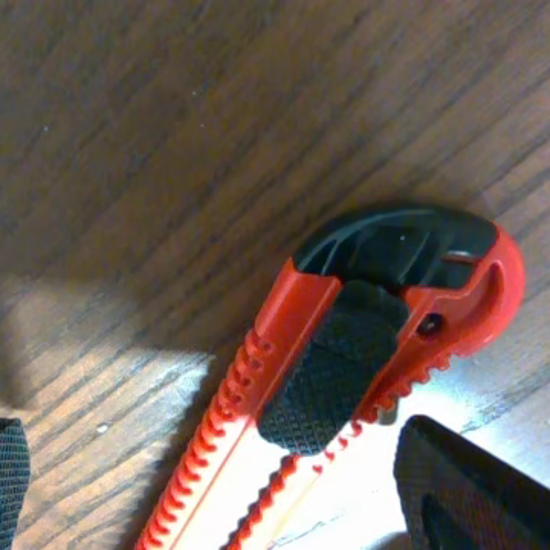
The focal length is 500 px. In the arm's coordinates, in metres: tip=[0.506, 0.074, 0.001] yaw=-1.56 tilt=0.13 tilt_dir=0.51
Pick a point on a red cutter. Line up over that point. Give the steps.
Red cutter: at (394, 295)
Spot straight below the gripper: (209, 444)
Error right in the picture ≈ 0.031 m
Error up in the picture ≈ 0.033 m
Picture right, in the arm's axes = (cos(yaw), sin(yaw)) = (cos(-1.56), sin(-1.56)) = (0.011, -1.000)
Picture up, in the arm's axes = (-sin(yaw), cos(yaw)) = (1.000, 0.011)
Move = error right × picture right + error up × picture up = 0.031 × (0.011, -1.000) + 0.033 × (1.000, 0.011) = (0.033, -0.031) m
Target = tip + move = (0.506, 0.074) + (0.033, -0.031) = (0.539, 0.043) m
Distance to move = √(0.033² + (-0.031)²) = 0.045 m
Lined up to begin with (within 0.02 m)? 0.045 ≥ 0.02, so no
